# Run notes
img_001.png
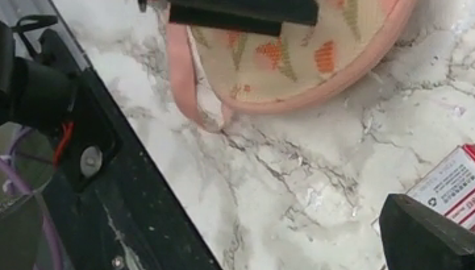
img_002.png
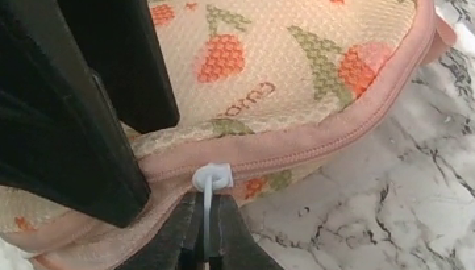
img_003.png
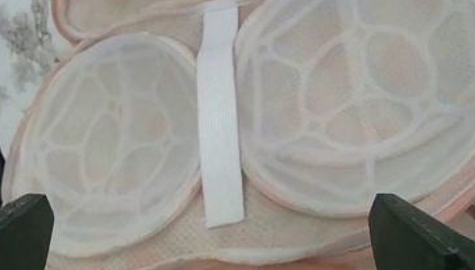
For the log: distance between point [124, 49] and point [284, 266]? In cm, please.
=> 17.5 centimeters
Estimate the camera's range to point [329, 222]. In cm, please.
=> 27.0 centimeters
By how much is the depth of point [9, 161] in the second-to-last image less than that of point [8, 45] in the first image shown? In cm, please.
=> 35.6 centimeters
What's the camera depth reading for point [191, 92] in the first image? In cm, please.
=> 47.1 centimeters
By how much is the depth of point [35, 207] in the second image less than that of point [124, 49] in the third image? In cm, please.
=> 21.0 centimeters
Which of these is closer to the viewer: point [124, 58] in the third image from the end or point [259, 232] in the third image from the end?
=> Point [259, 232] in the third image from the end
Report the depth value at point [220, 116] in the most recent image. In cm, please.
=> 30.9 centimeters
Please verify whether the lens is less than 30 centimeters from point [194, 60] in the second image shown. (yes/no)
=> Yes
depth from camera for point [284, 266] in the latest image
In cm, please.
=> 28.0 centimeters
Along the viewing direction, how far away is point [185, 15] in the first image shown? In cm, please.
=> 35.4 centimeters
